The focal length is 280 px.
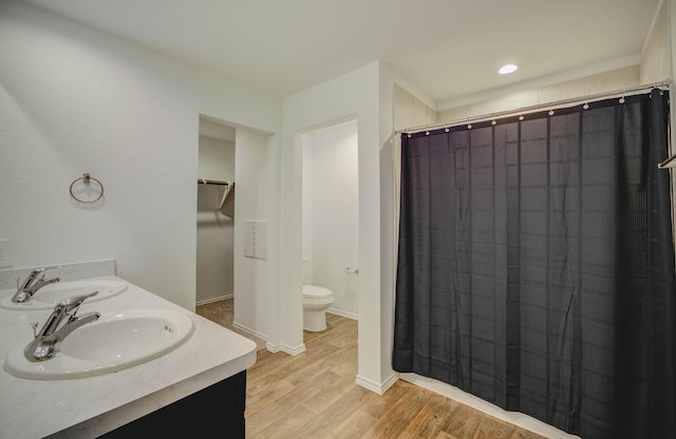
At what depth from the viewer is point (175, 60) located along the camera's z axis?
6.79ft

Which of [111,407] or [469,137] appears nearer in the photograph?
[111,407]

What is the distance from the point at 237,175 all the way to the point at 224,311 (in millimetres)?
1882

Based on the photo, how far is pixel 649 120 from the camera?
139 centimetres

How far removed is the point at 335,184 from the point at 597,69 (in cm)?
269

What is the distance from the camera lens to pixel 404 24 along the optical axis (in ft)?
5.62

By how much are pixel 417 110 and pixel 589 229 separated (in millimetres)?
1631

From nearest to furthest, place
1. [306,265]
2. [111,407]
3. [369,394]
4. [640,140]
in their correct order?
[111,407] < [640,140] < [369,394] < [306,265]

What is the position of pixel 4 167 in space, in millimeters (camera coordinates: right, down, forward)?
(-1701, -267, 1450)

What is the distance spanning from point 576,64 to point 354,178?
2.27 meters

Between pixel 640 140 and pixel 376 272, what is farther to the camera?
pixel 376 272

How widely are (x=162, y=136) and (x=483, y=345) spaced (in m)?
2.61

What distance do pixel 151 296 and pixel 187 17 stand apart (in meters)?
1.55

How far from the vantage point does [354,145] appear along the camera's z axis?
3607mm

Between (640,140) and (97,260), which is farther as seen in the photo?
(97,260)

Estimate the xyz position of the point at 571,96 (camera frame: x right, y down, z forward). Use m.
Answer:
(1.84, -0.97, 2.24)

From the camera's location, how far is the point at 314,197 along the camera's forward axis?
13.5 feet

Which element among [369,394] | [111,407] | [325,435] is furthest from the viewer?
[369,394]

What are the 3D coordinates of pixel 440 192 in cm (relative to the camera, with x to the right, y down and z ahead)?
(75, -20, 206)

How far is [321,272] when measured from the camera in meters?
3.97

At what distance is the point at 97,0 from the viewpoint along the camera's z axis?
1.50m

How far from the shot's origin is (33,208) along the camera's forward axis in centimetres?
152

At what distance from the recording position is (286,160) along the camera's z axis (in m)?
2.73
